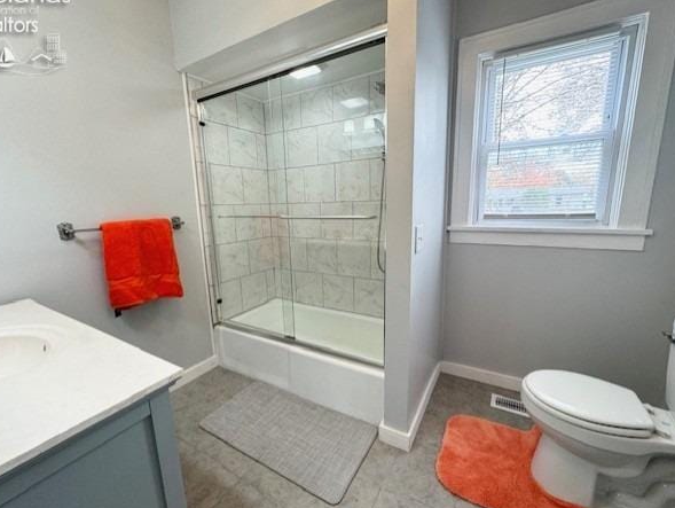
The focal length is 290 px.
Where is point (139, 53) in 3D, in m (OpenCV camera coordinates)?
(-1.12, -1.13, 1.65)

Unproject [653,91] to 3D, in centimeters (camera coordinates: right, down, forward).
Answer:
(141, -73, 134)

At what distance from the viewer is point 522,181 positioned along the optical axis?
1.72 meters

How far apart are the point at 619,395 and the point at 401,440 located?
0.90m

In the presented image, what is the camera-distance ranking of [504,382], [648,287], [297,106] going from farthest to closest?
[297,106] > [504,382] > [648,287]

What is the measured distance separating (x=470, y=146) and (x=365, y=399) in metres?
1.56

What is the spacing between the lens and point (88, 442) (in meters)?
0.59

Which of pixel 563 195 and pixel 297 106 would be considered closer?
pixel 563 195

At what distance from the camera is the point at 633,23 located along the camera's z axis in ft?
4.52

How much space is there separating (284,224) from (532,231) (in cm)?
181

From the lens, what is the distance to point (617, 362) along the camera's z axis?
1580 mm

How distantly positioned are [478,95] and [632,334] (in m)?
1.50

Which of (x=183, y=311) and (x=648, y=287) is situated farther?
(x=183, y=311)

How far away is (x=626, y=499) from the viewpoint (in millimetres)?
1117

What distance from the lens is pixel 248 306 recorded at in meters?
2.43

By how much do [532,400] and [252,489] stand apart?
1.22 m

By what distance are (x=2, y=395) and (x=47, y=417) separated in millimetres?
172

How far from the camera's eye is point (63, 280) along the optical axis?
4.74 feet

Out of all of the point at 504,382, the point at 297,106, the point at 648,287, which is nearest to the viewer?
the point at 648,287

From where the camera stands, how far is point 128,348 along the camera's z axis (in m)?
0.80

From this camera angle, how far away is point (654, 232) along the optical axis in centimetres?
142

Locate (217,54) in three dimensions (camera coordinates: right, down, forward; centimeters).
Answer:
(-67, -111, 164)

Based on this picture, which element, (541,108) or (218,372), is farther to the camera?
(218,372)
